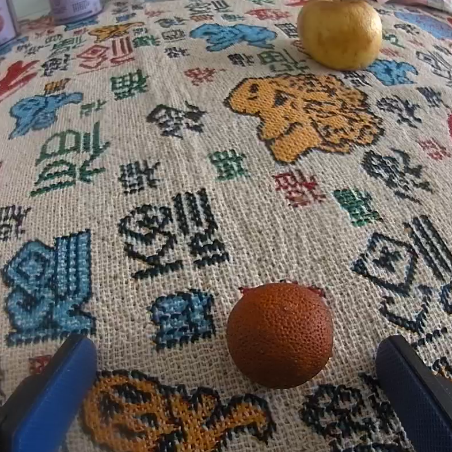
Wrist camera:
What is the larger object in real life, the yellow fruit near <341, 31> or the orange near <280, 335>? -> The yellow fruit.
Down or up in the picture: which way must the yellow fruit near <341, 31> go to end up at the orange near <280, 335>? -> Down.
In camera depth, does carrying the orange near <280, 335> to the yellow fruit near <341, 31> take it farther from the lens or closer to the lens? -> Farther.
